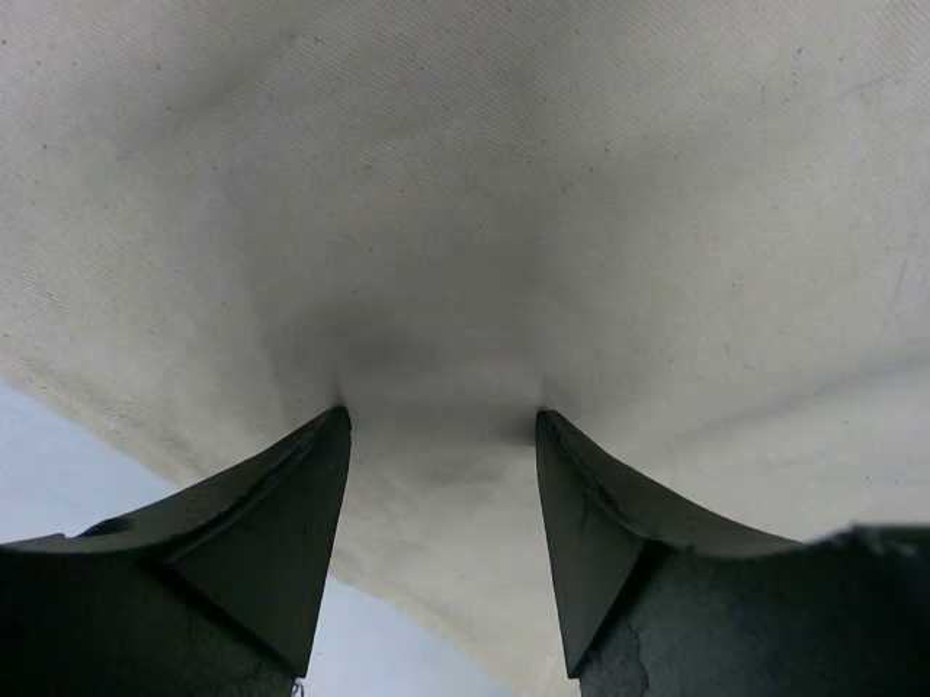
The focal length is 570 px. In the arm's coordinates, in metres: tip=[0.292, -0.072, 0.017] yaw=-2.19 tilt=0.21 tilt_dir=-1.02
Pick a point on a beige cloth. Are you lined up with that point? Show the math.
Beige cloth: pixel (441, 217)
Going straight down, the gripper lands at: (442, 420)
Gap right in the picture ≈ 0.001 m
Gap up in the picture ≈ 0.059 m
Picture right, in the arm's axes = (cos(yaw), sin(yaw)) = (cos(-2.19), sin(-2.19)) = (-0.580, -0.814)
Picture up, in the arm's axes = (-sin(yaw), cos(yaw)) = (0.814, -0.580)
Move = gap right · picture right + gap up · picture up = 0.001 · (-0.580, -0.814) + 0.059 · (0.814, -0.580) = (0.047, -0.035) m
Goal = tip + move = (0.292, -0.072) + (0.047, -0.035) = (0.339, -0.107) m
Length of the move = √(0.047² + (-0.035)²) = 0.059 m
Lined up (within 0.02 m)? 0.059 ≥ 0.02, so no
